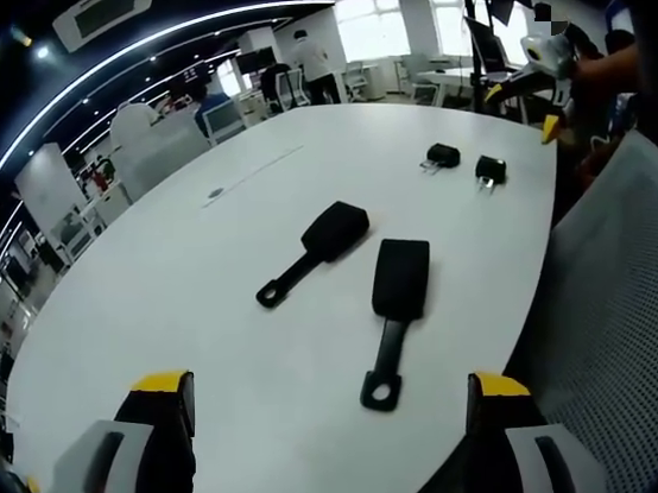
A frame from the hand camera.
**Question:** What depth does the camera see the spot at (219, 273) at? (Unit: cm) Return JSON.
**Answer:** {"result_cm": 31}

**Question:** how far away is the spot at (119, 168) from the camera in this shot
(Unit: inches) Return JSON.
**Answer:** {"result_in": 31}

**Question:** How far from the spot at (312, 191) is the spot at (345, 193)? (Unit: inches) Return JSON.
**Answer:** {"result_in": 2}

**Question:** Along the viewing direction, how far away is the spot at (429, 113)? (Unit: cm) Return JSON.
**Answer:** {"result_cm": 62}

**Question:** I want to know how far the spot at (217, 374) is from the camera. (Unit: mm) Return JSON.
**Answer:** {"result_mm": 206}

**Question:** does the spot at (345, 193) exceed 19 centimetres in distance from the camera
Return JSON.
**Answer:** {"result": true}

